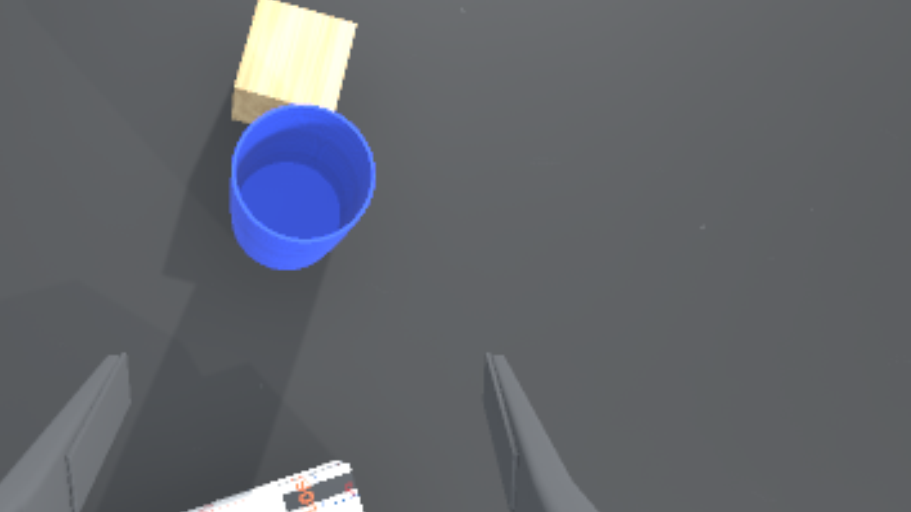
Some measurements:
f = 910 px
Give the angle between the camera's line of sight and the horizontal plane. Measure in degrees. 72
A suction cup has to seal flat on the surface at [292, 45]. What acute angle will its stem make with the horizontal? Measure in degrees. 90
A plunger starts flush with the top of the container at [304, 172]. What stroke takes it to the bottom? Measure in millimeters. 56
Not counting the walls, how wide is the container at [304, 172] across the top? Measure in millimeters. 39
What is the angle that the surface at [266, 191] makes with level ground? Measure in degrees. 0
